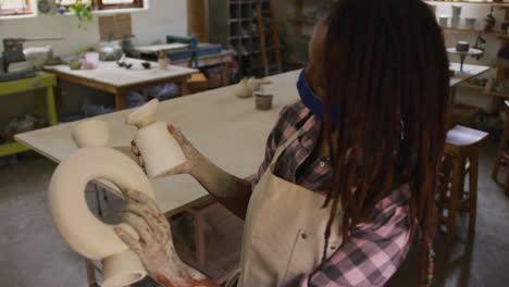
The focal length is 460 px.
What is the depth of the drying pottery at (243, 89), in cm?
321.7
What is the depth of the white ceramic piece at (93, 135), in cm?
107.0
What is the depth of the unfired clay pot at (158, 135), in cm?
118.7
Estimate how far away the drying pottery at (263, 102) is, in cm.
294.5
